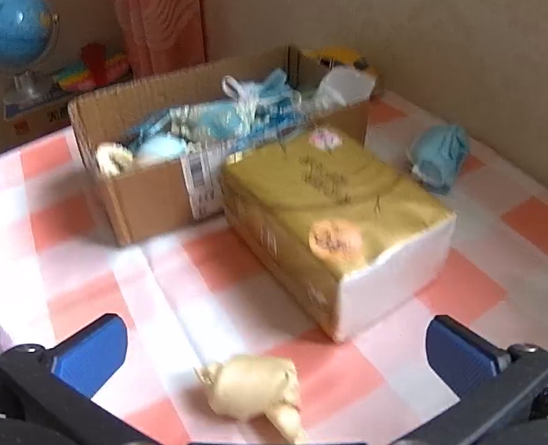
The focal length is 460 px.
Which is the more faraway one, the spot at pixel column 196, row 373 or the spot at pixel column 510, row 279?

The spot at pixel column 510, row 279 is more distant.

How far back is the spot at pixel column 104, row 5 relative to the spot at pixel column 291, row 168, as seen by the camera? No need to be exact.

Just about 0.81 m.

I'd like the distance from the camera to the spot at pixel column 241, row 413. No need to be exact.

It's roughly 0.22 m from the lens.

I want to know how far the spot at pixel column 27, row 366 is from the camera. No need to be exact.

Roughly 0.08 m from the viewpoint.

Distance from the spot at pixel column 27, row 366 to the spot at pixel column 277, row 431? No need to be exact.

I get 0.17 m.

How far apart are the spot at pixel column 510, row 279 and the spot at pixel column 291, row 168 in real space, point to point? No need to be exact.

Around 0.17 m.

please estimate depth for the spot at pixel column 277, row 431
No need to be exact.

Roughly 0.23 m.

